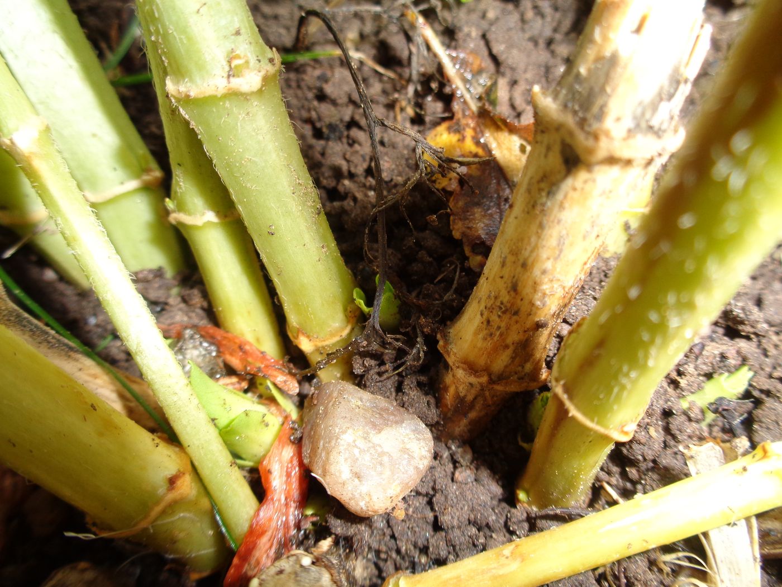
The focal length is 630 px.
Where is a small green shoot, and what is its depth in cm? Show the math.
Location: (236, 419)
Edge pixels: (190, 362), (267, 451)
Span in the image = sqrt((267 - 190)^2 + (451 - 362)^2) = 118 px
True span: about 2.4 cm
Depth = focal length * true span / span in the image = 630 * 2.4 / 118 = 12.8 cm
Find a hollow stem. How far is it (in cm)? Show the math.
Location: (215, 232)
Edge pixels: (147, 49), (276, 357)
Span in the image = sqrt((276 - 147)^2 + (357 - 49)^2) = 334 px
True span: about 7.3 cm
Depth = focal length * true span / span in the image = 630 * 7.3 / 334 = 13.8 cm
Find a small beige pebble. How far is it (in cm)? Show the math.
Location: (363, 447)
Edge pixels: (310, 397), (410, 489)
Span in the image = sqrt((410 - 310)^2 + (489 - 397)^2) = 136 px
True span: about 2.6 cm
Depth = focal length * true span / span in the image = 630 * 2.6 / 136 = 12.0 cm
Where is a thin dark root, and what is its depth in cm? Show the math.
Location: (382, 203)
Edge pixels: (392, 373), (395, 19)
Span in the image = sqrt((395 - 392)^2 + (373 - 19)^2) = 354 px
True span: about 7.3 cm
Depth = focal length * true span / span in the image = 630 * 7.3 / 354 = 13.0 cm
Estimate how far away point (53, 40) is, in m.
0.126
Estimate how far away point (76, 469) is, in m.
0.106
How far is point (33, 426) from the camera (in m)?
0.101
